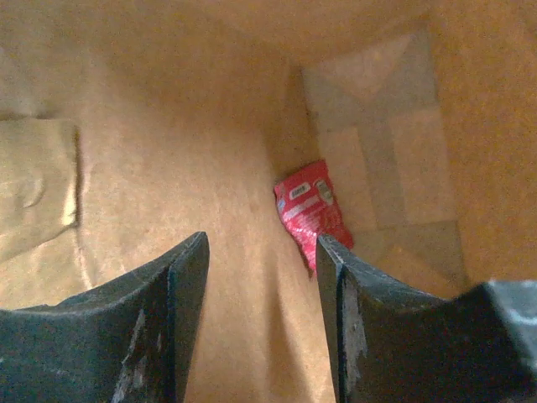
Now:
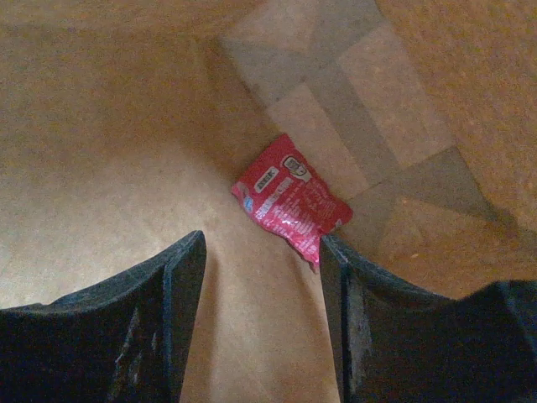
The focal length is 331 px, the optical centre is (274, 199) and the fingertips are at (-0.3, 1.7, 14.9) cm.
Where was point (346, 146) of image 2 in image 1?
[368, 189]
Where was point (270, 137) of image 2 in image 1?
[312, 158]
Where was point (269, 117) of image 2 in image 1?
[317, 142]
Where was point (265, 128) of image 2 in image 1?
[311, 150]
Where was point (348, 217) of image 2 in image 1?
[350, 246]
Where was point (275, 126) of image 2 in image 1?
[319, 151]
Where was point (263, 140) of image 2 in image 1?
[307, 159]
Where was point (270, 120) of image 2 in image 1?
[317, 145]
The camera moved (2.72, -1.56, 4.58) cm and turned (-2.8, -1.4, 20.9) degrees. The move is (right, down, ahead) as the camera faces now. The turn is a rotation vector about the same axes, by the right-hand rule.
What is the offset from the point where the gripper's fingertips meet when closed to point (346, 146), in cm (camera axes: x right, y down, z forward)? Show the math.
Match in image 1: (368, 189)
Lens distortion: small, but the shift is too small to rely on once the turn is undone
Depth by eye ≈ 28.7 cm
Right of the camera = (x - centre x) · depth / focal length = (346 - 274) · 28.7 / 331 = 6.2 cm
Down from the camera = (y - centre y) · depth / focal length = (146 - 199) · 28.7 / 331 = -4.6 cm
From the fingertips = (right, down, depth) - fingertips = (6.2, -4.6, 28.7) - (-0.3, 1.7, 14.9) = (6.5, -6.3, 13.8) cm
Between the fingers? no
